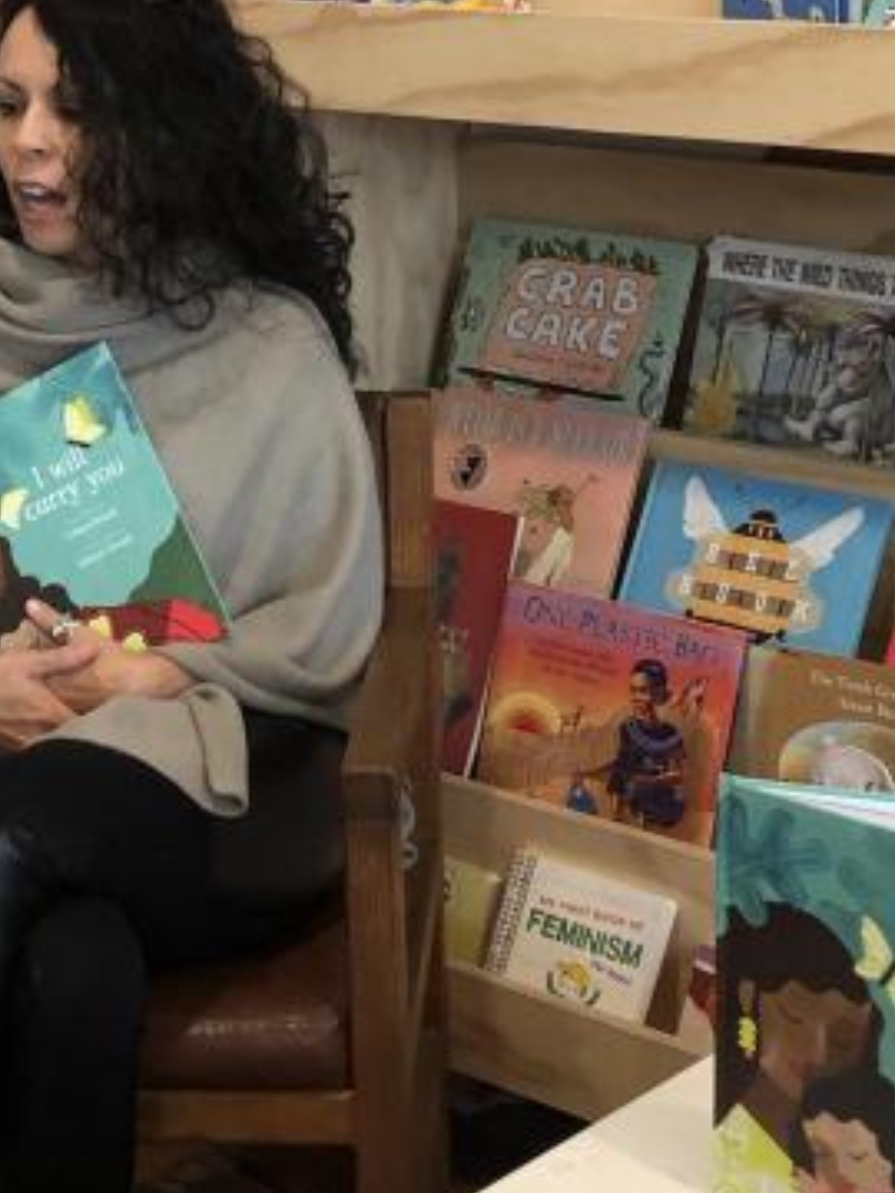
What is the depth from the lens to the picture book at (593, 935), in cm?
228.7
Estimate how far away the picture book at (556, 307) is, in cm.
243.4
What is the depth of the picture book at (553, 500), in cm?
240.4
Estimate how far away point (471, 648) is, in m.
2.439
